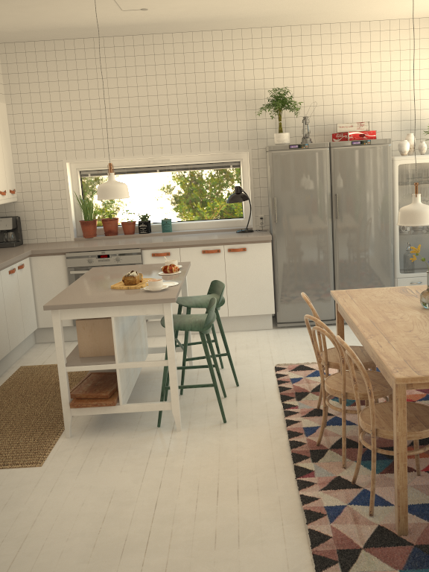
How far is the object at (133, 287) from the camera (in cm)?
445.0
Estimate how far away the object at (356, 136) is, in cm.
635.0
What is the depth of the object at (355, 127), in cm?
633.8
